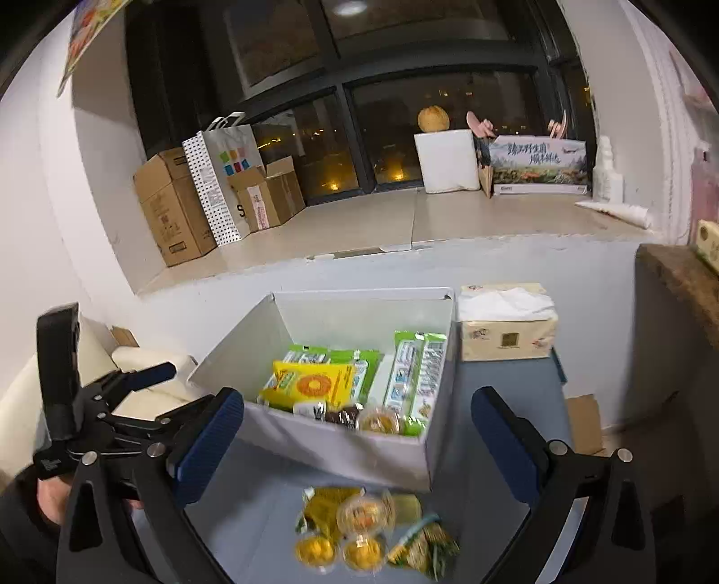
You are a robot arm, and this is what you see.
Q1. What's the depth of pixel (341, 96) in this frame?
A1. around 72.4 centimeters

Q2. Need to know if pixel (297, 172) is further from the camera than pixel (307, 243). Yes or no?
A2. yes

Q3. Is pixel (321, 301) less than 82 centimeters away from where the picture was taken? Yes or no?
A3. yes

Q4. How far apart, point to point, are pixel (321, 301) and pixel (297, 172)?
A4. around 77.7 centimeters

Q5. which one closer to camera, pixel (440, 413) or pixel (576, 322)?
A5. pixel (440, 413)

